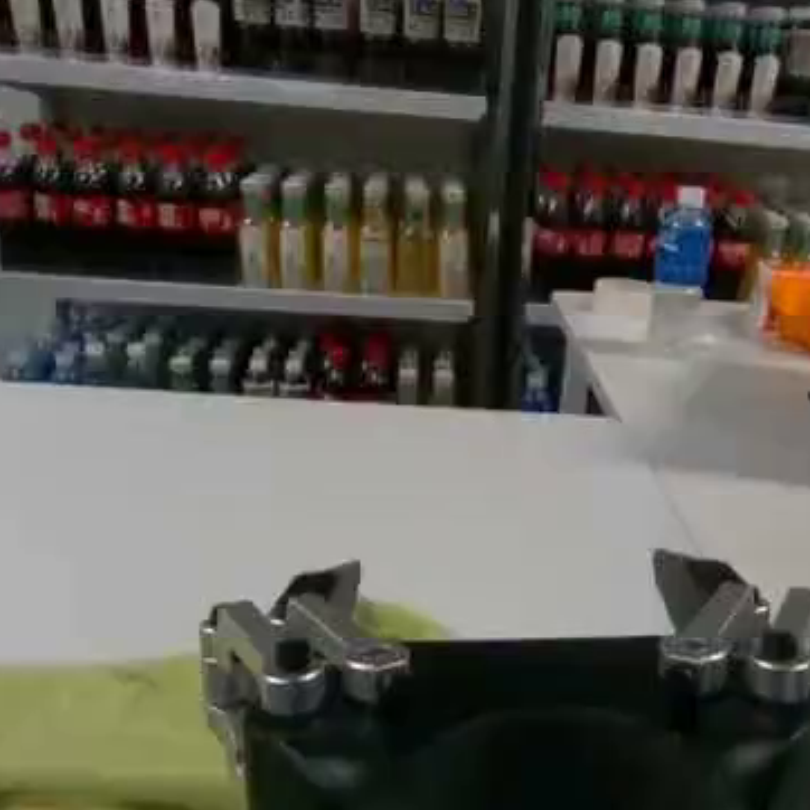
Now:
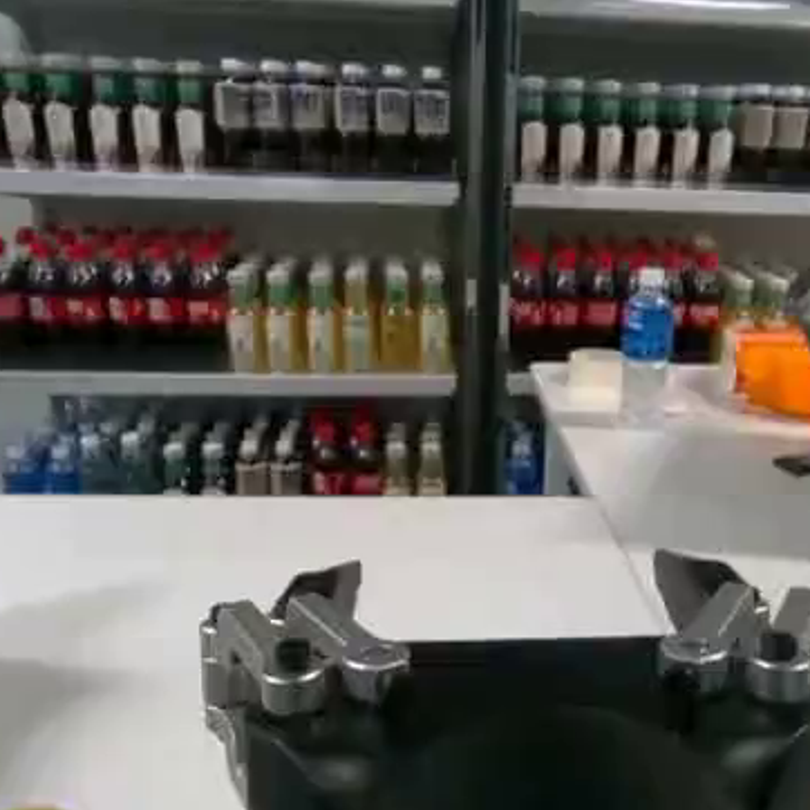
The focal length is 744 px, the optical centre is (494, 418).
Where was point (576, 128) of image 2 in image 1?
[613, 44]
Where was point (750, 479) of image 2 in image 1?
[784, 413]
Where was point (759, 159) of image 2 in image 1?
[804, 90]
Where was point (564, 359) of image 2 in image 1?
[589, 288]
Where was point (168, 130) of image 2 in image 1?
[183, 22]
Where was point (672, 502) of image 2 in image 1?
[704, 430]
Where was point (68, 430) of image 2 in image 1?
[73, 338]
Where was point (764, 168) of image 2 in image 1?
[808, 100]
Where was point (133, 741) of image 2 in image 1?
[134, 627]
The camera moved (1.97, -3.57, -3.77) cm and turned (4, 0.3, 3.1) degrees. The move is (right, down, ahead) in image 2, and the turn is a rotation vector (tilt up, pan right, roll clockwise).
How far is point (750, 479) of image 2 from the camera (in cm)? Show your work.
Match in image 1: (784, 413)
Lens distortion: small
With the camera's turn undone = (784, 413) rotated by (-4, -0.3, -3.1) degrees = (781, 449)
Disparity in x = 781 − 750 = 31 px
Pixels from centre = 781 − 494 = 287 px
Depth = (focal length × move right − pixels from centre × move ahead) / disparity = (744 × 1.97 − 287 × (-3.77)) / 31 = (1465.68 − (-1081.99)) / 31 = 2547.67 / 31 = 82.2 cm
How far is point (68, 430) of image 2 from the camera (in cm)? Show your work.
Match in image 1: (73, 338)
Lens distortion: small
With the camera's turn undone = (73, 338) rotated by (-4, -0.3, -3.1) degrees = (67, 413)
Disparity in y = 413 − 430 = -17 px
Pixels from centre = 413 − 418 = -5 px
Depth = (focal length × move down − pixels from centre × move ahead) / disparity = (744 × (-3.57) − (-5) × (-3.77)) / (-17) = (-2656.08 − 18.85) / (-17) = -2674.93 / (-17) = 157.3 cm
